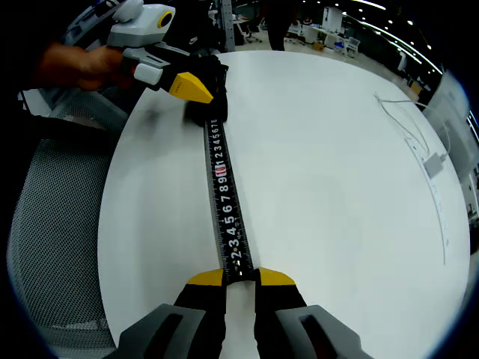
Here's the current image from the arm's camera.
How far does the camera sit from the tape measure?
It's roughly 0.114 m from the lens.

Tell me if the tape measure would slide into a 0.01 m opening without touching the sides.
Nope

